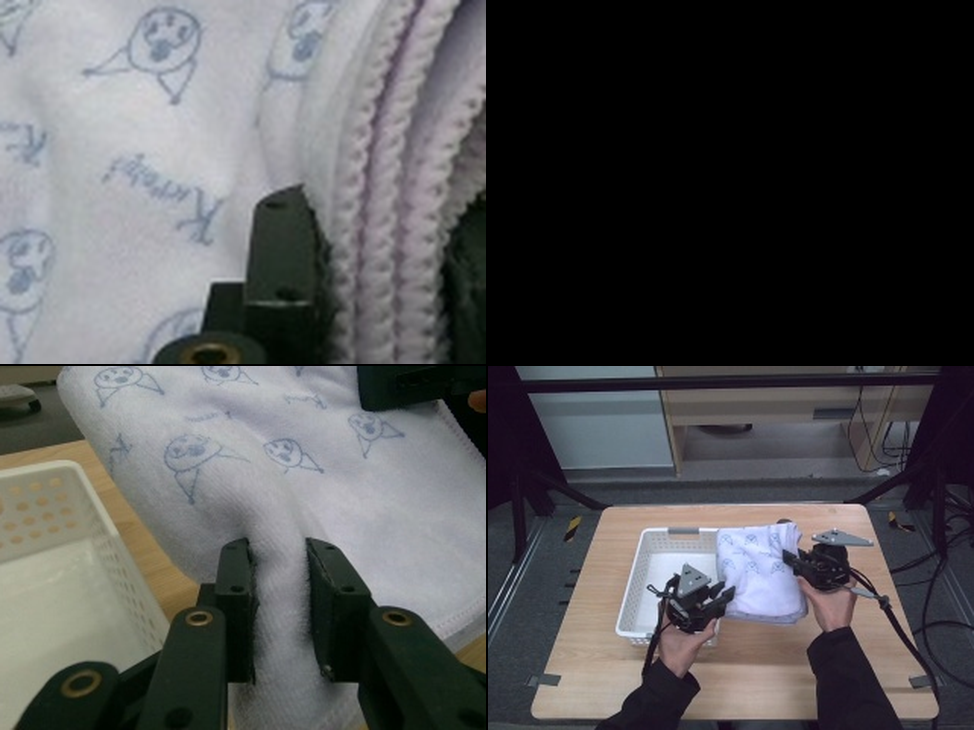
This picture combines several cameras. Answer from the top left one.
The 3D distance between the point at (458, 80) and the towel at (106, 165) comes to 6.5cm.
The camera sees the point at (274, 90) at a depth of 12.2cm.
The towel at (106, 165) has a depth from the camera of 12.8cm.
From the camera's viewpoint, the farther of the point at (149, 129) and the point at (165, 319) is the point at (149, 129).
Measured from the camera, the point at (458, 80) is 8.9cm away.
The distance separating the point at (274, 90) and the point at (359, 31) is roughly 2.6cm.
The distance from the point at (149, 129) to the point at (165, 319) is 4.5cm.
